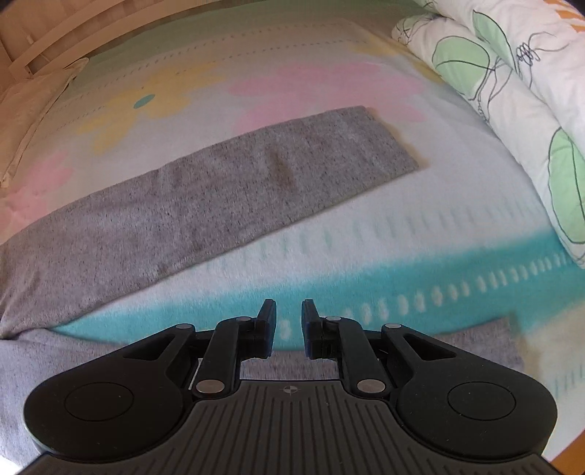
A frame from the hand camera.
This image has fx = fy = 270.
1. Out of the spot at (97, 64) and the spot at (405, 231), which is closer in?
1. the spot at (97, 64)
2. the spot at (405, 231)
2
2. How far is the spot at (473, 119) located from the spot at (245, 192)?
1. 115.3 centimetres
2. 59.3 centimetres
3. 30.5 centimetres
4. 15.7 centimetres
3
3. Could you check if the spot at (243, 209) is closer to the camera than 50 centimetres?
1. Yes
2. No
1
